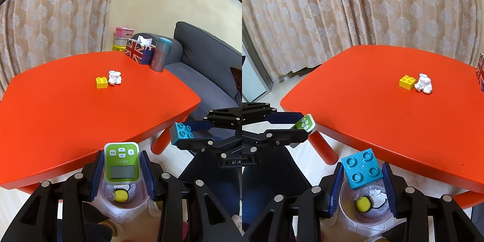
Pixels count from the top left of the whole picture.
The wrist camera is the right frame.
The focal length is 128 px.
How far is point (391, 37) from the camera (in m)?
0.94
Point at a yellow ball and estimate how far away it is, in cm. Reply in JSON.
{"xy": [363, 204], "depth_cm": 49.9}
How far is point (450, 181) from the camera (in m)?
0.17
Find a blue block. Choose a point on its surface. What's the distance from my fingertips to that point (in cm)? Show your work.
Where the fingertips would meet: pixel (363, 169), depth ≈ 12.9 cm
Blue block: pixel (362, 169), depth ≈ 11.2 cm
Forward = object depth − fingertip depth = 11.2 − 12.9 = -1.7 cm
Right of the fingertips ≈ -0.1 cm
Down from the fingertips ≈ -0.5 cm
Distance = √(forward² + right² + down²) = √((-1.7)² + (-0.1)² + (-0.5)²) = 1.8 cm
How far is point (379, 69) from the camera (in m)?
0.36
